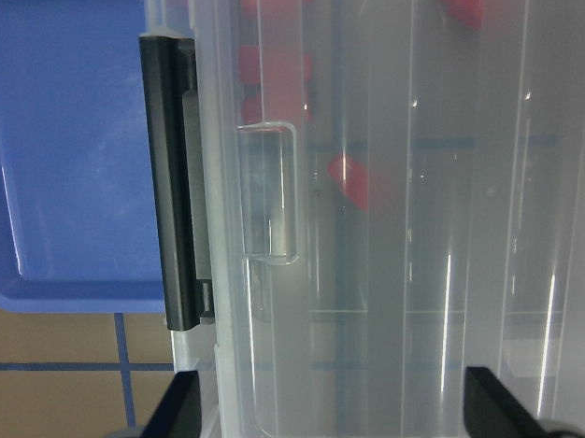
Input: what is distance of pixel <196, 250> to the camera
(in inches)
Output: Around 10.5 inches
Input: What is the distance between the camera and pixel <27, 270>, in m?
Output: Around 0.459 meters
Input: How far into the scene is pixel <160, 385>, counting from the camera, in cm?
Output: Around 48.5 centimeters
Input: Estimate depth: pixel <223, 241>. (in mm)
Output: Around 268 millimeters
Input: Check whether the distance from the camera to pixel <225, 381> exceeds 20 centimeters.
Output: Yes
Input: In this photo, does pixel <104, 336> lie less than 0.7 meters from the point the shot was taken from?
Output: Yes
